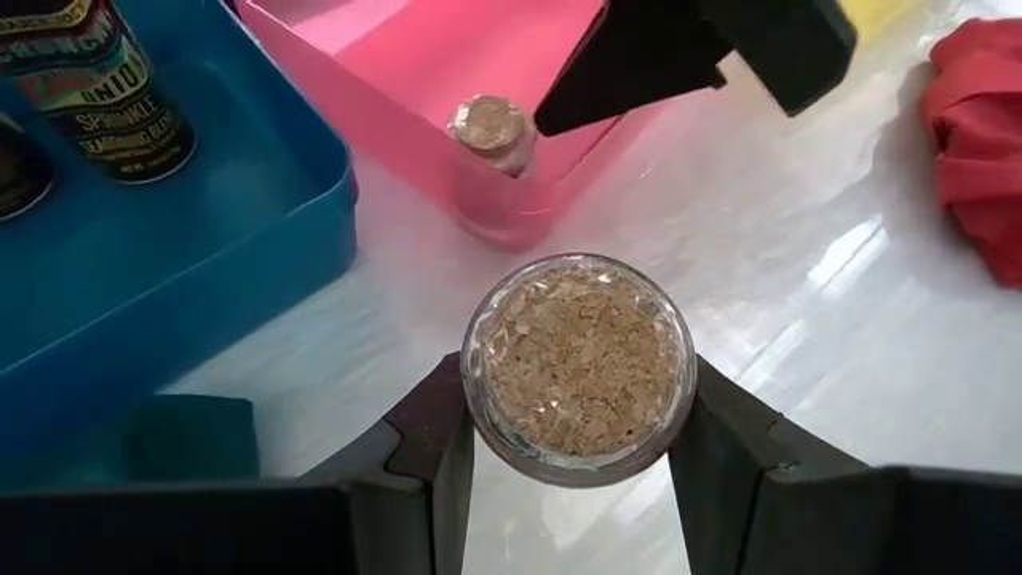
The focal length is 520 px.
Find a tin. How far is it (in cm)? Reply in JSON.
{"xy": [75, 63], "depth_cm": 20.2}
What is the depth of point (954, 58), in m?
0.32
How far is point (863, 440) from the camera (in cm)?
24.2
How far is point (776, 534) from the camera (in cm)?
6.2
